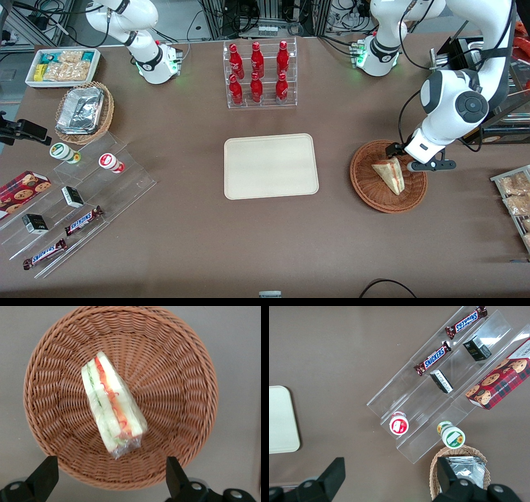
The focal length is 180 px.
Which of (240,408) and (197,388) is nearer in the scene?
(197,388)

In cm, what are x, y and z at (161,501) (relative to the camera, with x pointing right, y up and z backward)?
(6.2, -19.7, -37.6)

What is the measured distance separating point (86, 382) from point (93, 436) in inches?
4.38

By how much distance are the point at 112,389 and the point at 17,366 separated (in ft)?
0.648

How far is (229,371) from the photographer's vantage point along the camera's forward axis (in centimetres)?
32.3

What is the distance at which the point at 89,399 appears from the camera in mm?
253

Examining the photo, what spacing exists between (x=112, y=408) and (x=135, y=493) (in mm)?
227

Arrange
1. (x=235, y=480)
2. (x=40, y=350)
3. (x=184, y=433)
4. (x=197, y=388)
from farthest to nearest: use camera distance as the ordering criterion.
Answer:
(x=235, y=480) → (x=184, y=433) → (x=197, y=388) → (x=40, y=350)

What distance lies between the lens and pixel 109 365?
0.263m

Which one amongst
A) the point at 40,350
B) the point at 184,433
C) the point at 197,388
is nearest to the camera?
the point at 40,350

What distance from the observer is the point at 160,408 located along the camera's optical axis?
32.2 centimetres

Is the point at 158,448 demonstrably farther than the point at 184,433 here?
Yes

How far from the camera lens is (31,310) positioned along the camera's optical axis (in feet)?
0.985

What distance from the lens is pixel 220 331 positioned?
309 mm

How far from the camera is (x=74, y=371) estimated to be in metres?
0.310

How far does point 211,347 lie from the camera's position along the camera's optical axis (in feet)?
1.031

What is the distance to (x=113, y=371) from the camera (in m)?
0.257

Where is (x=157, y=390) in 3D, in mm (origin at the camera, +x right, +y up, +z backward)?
(47, 23, -315)

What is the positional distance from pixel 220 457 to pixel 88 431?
0.839ft

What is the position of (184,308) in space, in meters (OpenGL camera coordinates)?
(0.089, 0.157, -0.301)

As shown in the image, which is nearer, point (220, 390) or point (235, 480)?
point (220, 390)

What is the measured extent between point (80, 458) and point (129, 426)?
153mm

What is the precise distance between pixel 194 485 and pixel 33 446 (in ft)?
1.089
